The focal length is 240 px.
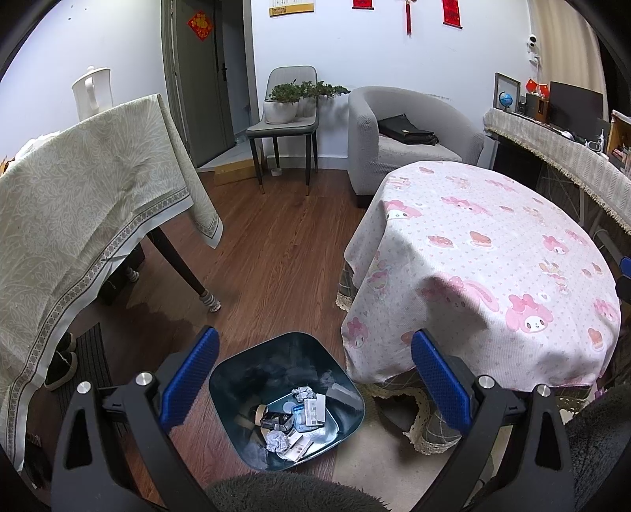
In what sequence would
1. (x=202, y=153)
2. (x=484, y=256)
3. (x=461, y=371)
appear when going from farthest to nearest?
(x=202, y=153) → (x=484, y=256) → (x=461, y=371)

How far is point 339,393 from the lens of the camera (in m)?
0.462

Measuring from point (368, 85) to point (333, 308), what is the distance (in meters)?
1.470

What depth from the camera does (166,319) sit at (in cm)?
78.4

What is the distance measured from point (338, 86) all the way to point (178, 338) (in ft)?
5.250

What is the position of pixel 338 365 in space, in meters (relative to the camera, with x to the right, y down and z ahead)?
(0.042, 0.176, 0.382)

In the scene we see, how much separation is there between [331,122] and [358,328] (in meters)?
1.613

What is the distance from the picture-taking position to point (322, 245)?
3.514 ft

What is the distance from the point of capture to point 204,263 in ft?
3.326

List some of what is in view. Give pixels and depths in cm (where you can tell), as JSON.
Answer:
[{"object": "covered side desk", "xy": [559, 146]}, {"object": "dark bin", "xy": [241, 377], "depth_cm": 44.8}, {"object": "grey armchair", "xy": [406, 133], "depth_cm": 111.6}, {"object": "green-grey cloth", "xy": [71, 205]}, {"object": "leg", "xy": [185, 271], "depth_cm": 66.9}]

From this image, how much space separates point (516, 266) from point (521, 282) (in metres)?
0.028

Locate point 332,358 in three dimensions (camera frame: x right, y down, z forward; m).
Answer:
(0.033, 0.169, 0.393)

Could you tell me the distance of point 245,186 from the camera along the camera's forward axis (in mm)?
1605

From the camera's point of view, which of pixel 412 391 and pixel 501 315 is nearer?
pixel 501 315

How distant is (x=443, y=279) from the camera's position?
0.200 m

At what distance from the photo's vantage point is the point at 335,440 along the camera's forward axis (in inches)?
18.84

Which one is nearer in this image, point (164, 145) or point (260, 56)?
point (164, 145)

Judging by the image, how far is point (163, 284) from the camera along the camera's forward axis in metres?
0.920
